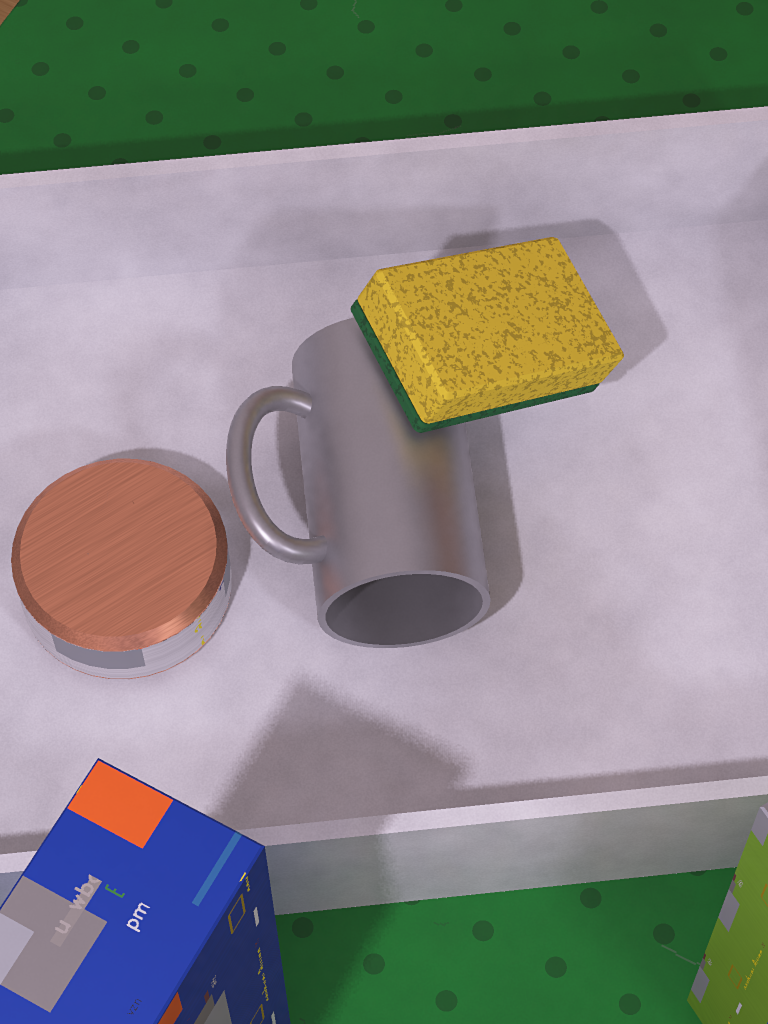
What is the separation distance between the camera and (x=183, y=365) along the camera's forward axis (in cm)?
99.0

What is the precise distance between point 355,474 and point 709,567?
0.157m

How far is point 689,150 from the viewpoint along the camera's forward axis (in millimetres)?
973

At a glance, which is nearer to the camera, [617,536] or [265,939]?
[265,939]

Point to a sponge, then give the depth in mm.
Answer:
(485, 332), 900 mm

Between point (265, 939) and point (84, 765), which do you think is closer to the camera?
point (265, 939)

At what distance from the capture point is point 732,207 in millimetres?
1013

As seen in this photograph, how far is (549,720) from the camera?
91.1cm

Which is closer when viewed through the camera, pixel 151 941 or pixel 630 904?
pixel 151 941

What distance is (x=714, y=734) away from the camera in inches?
35.74

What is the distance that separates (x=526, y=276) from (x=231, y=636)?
7.31 inches

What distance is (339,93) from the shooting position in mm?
1062

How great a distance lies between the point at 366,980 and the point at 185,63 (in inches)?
17.39

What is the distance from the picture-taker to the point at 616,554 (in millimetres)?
946

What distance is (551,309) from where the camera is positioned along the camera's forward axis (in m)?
0.921

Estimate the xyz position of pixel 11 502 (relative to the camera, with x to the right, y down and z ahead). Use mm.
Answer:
(-154, -4, 959)

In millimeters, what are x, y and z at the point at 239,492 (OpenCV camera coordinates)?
(-55, -7, 883)

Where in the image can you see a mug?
(369,500)

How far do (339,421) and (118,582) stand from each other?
0.106 meters
